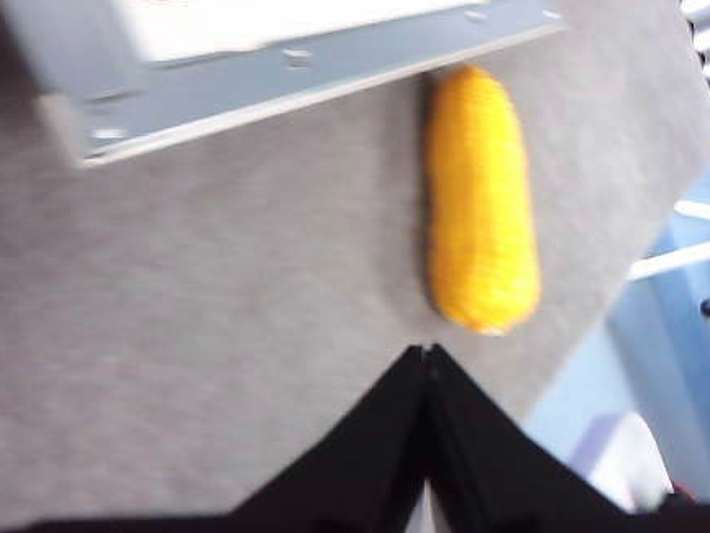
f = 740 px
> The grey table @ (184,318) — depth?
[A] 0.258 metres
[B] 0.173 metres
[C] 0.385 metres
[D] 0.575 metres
A
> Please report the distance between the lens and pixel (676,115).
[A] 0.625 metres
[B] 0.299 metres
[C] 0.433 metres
A
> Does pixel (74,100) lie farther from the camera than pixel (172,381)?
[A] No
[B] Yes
A
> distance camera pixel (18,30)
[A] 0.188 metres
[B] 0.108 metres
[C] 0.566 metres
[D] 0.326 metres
A
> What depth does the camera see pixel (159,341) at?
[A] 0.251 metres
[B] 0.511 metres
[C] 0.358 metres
A
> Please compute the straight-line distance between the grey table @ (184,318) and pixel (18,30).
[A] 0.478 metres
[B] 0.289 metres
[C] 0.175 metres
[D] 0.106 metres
D
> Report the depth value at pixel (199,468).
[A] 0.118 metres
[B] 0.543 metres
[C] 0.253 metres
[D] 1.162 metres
C
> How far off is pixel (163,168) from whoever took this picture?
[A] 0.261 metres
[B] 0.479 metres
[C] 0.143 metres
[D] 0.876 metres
A
